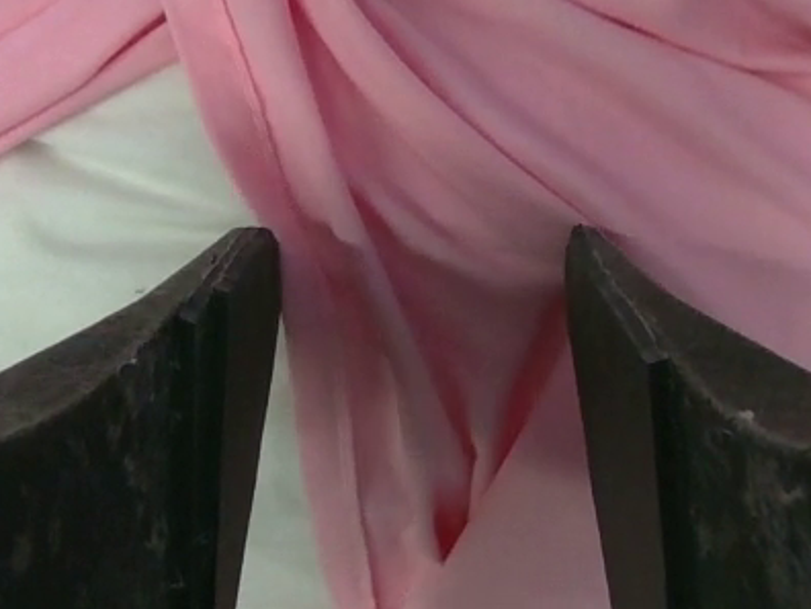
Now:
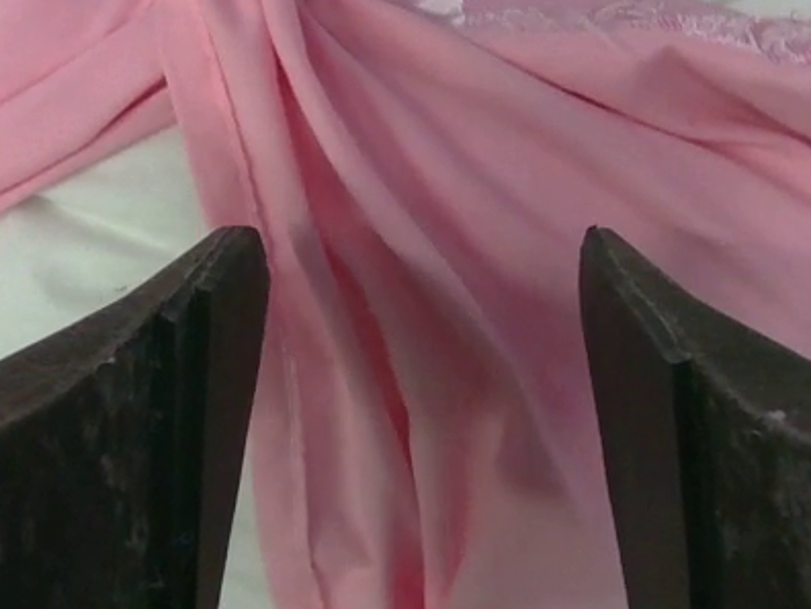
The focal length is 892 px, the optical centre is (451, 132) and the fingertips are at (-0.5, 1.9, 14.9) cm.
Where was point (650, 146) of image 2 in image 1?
[700, 78]
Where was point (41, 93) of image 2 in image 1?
[36, 30]
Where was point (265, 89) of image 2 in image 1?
[276, 20]
